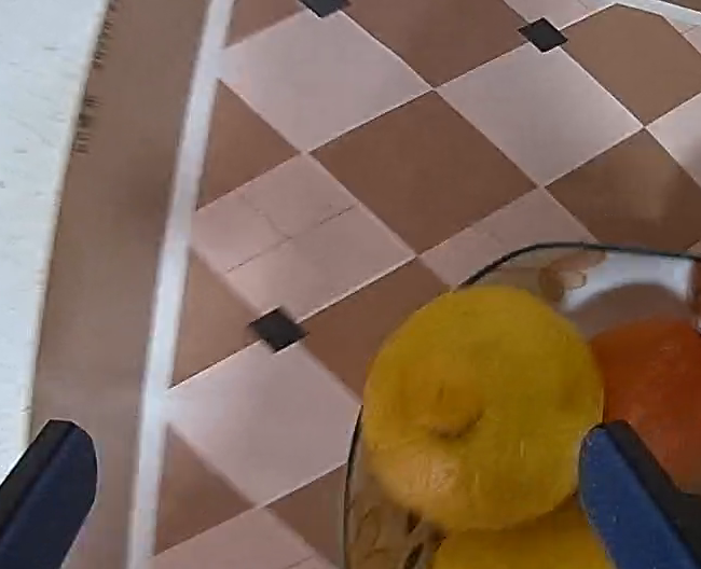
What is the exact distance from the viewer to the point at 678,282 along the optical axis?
203 millimetres

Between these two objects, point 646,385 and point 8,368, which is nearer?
point 646,385

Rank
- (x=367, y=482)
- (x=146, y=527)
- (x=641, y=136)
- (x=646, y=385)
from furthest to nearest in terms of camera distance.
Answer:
(x=641, y=136) → (x=146, y=527) → (x=367, y=482) → (x=646, y=385)

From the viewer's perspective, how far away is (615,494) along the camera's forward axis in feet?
0.338

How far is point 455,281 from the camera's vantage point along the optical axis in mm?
224

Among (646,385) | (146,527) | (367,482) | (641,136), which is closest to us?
(646,385)

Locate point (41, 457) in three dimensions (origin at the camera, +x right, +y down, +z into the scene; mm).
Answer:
(-50, 29, 98)

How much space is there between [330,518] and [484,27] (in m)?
0.186

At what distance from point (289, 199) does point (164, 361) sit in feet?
0.228

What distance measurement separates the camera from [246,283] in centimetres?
22.0

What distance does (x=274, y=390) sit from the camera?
0.714 feet

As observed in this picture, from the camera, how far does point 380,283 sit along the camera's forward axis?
222 mm

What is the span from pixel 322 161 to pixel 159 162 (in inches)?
2.26

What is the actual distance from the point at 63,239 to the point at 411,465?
145 millimetres

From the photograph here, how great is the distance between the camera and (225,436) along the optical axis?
216 millimetres

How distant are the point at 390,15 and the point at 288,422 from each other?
150 millimetres

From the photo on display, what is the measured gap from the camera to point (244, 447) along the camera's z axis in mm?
216

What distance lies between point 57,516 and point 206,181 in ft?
0.475

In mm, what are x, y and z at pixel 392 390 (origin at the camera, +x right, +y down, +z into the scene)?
(10, 25, 156)

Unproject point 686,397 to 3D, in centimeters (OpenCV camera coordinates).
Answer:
(9.3, 3.3, 16.6)

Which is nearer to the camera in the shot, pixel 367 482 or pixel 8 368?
pixel 367 482

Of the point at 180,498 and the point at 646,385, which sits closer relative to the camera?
the point at 646,385

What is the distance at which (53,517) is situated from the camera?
0.315ft
